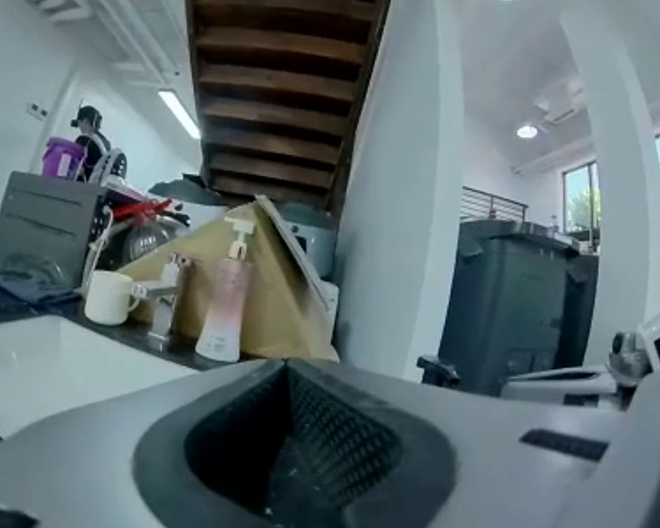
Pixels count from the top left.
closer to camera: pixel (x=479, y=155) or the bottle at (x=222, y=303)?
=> bottle at (x=222, y=303)
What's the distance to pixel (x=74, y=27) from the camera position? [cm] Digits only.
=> 108
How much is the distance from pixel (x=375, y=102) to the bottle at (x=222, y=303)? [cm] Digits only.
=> 198
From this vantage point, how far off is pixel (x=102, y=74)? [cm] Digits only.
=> 163
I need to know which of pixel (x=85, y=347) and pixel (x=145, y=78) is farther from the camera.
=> pixel (x=145, y=78)
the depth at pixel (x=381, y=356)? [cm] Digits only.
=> 99
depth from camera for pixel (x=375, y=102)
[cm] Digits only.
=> 183
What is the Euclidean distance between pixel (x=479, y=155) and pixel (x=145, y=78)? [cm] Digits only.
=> 616
